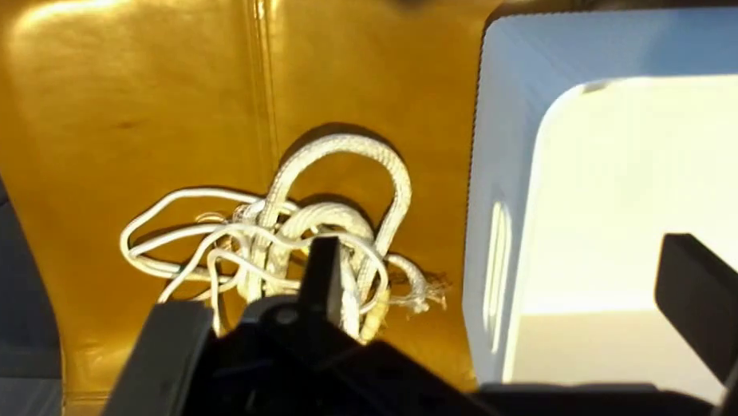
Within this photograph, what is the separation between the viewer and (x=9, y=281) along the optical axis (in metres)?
1.451

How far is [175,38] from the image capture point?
429 millimetres

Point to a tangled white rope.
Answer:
(329, 214)

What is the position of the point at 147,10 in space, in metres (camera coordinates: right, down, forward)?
(-0.157, -0.140, 0.421)

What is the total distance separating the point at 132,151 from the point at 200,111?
6.8cm

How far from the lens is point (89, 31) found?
428 mm

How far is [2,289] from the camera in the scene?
1.463 meters

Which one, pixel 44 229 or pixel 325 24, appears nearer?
pixel 325 24

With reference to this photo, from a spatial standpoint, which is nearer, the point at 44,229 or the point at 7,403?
the point at 44,229

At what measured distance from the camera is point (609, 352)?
1.613 ft

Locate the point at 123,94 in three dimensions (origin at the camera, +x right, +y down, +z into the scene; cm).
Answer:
(-18.6, -8.6, 45.1)

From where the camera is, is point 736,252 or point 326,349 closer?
point 326,349

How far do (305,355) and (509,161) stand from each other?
249 millimetres

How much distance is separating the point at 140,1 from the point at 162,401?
393 mm

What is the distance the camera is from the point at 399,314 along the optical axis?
1.782 feet

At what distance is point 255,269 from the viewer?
50.1cm

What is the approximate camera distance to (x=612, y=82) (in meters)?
0.253

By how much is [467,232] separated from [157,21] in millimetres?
280
